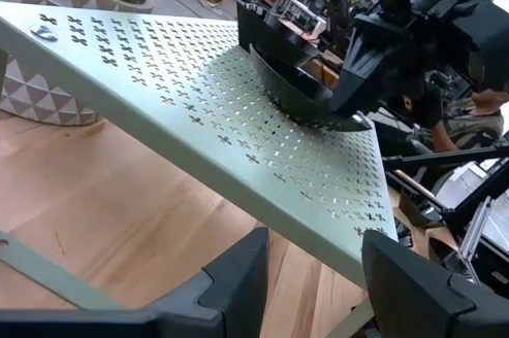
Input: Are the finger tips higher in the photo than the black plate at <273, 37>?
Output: No.
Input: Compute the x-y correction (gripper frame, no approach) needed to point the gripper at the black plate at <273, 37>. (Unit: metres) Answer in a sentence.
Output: The alignment correction needed for the black plate at <273, 37> in the tool frame is 0.026 m left and 0.078 m up.
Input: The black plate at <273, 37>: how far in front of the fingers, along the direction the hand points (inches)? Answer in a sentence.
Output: Measured along the approach axis, the fingertips are short of the black plate at <273, 37> by 7.8 in.
